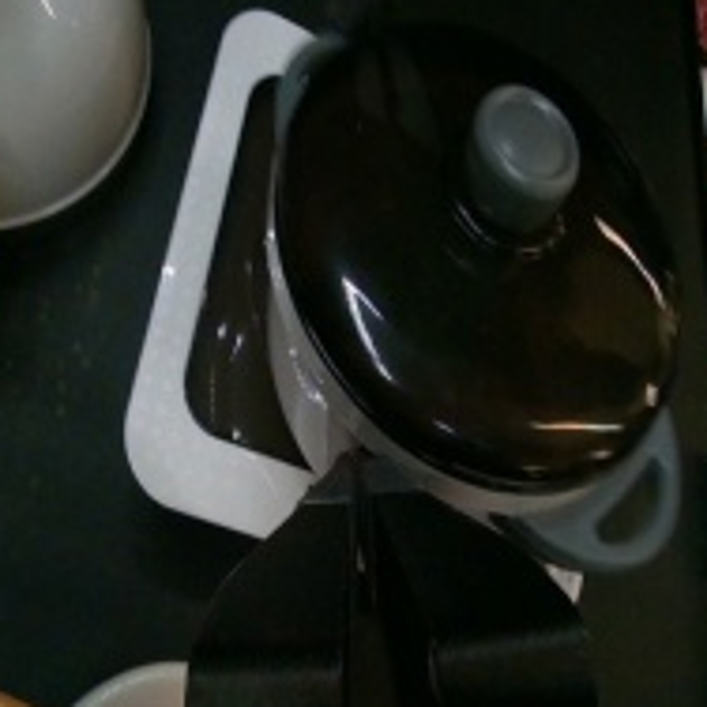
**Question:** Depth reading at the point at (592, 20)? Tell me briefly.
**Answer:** Close to 0.343 m.

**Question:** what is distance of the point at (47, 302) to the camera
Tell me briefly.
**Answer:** Around 0.201 m.

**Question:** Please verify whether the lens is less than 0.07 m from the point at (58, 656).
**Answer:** Nope

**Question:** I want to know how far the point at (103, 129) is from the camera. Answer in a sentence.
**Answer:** I'd say 0.199 m.

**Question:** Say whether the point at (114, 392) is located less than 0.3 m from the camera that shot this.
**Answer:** Yep

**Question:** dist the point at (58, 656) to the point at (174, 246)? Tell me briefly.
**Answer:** Just about 0.105 m.

